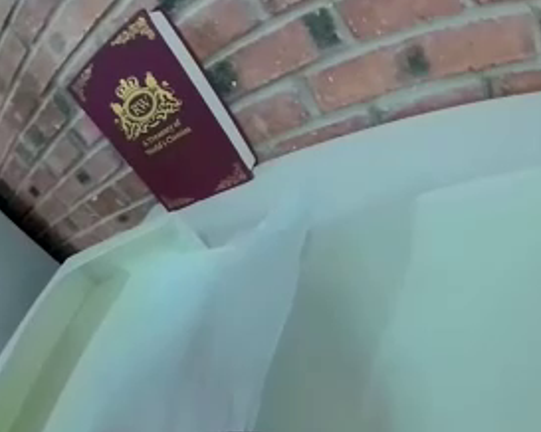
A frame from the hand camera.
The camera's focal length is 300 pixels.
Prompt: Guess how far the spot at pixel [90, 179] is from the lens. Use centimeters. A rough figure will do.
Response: Roughly 50 cm from the viewpoint.

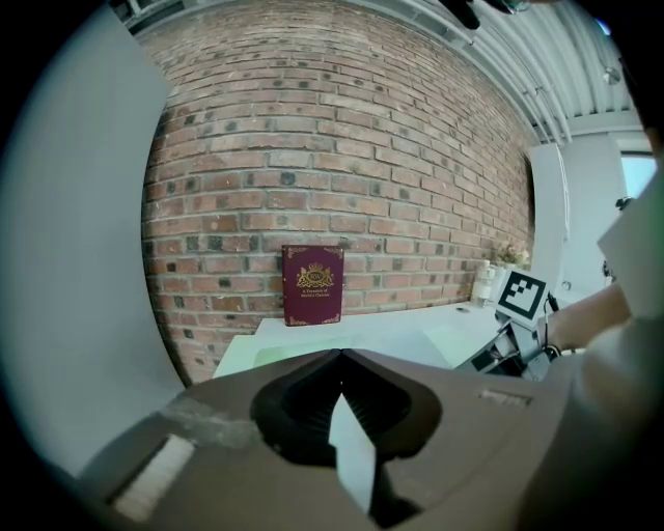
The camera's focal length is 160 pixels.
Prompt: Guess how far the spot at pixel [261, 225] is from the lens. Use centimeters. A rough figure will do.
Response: Roughly 39 cm from the viewpoint.

